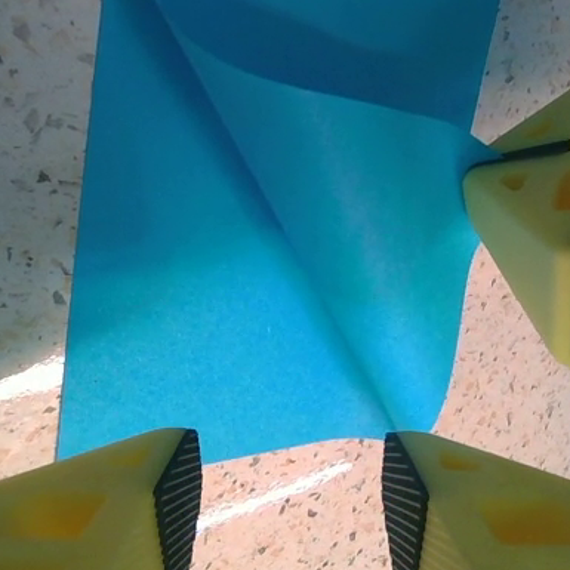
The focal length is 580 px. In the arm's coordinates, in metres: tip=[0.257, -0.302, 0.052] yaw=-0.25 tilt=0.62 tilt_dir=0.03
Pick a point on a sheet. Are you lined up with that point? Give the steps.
Sheet: at (256, 262)
Spot straight below the gripper: (185, 353)
Offset right in the image ≈ 0.018 m
Offset up in the image ≈ 0.018 m
Image right, in the arm's axes = (cos(yaw), sin(yaw)) = (cos(-0.25), sin(-0.25)) = (0.969, -0.247)
Image up, in the arm's axes = (-sin(yaw), cos(yaw)) = (0.247, 0.969)
Move = offset right × image right + offset up × image up = 0.018 × (0.969, -0.247) + 0.018 × (0.247, 0.969) = (0.022, 0.013) m
New position = tip + move = (0.257, -0.302) + (0.022, 0.013) = (0.279, -0.289) m
Distance to move = √(0.022² + 0.013²) = 0.026 m
Lined up (within 0.02 m)? 0.026 ≥ 0.02, so no
